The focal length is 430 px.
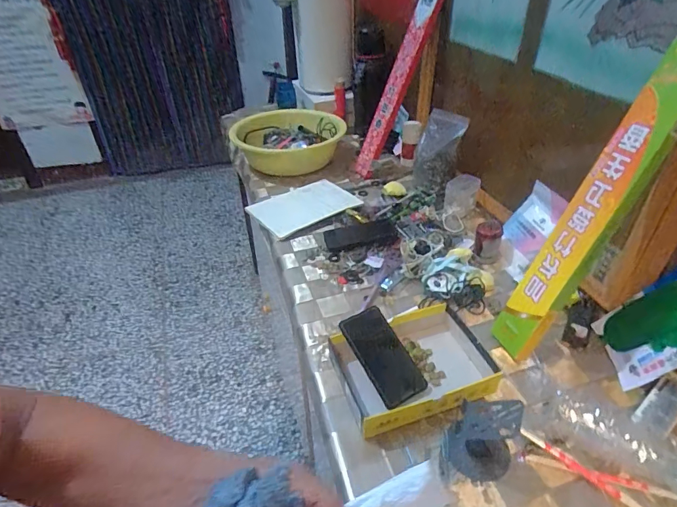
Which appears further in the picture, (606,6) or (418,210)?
(418,210)

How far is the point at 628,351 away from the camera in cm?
66.6

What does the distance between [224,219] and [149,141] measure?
65.2cm

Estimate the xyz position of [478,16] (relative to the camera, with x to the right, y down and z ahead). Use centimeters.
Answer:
(30.1, -51.1, 91.6)

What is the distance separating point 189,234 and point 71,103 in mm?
851

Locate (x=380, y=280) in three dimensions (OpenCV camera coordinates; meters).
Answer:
(0.083, 0.053, 0.850)

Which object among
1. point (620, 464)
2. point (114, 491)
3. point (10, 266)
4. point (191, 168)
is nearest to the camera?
point (114, 491)

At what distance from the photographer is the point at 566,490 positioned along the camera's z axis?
0.54 metres

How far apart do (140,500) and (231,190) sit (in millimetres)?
2112

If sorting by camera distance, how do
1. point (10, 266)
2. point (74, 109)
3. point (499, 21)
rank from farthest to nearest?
point (74, 109)
point (10, 266)
point (499, 21)

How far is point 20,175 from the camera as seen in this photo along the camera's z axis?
2.26 m

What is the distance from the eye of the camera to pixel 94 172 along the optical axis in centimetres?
230.8

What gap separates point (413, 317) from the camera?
72.4 cm

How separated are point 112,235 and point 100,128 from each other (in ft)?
2.01

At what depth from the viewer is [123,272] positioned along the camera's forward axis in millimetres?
1860

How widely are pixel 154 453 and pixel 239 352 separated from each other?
1276 millimetres

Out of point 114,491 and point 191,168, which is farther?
point 191,168

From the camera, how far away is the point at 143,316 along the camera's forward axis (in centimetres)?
166.7

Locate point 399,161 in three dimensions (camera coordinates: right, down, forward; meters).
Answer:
(0.177, -0.269, 1.243)

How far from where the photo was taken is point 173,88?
7.042ft

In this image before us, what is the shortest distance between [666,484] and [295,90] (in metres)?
1.29

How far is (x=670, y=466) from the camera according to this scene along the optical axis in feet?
1.69

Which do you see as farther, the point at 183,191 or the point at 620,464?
the point at 183,191
